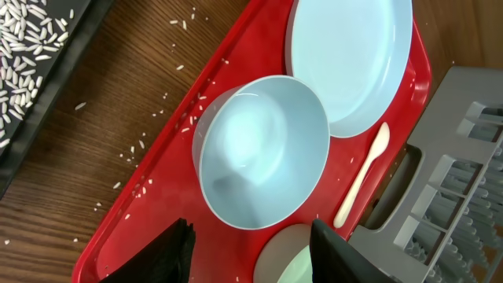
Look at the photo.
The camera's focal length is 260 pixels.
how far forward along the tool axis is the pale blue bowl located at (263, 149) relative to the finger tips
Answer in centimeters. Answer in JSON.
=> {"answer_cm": 14.4}
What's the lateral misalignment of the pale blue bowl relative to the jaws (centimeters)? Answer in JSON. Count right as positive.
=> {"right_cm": 1.1}
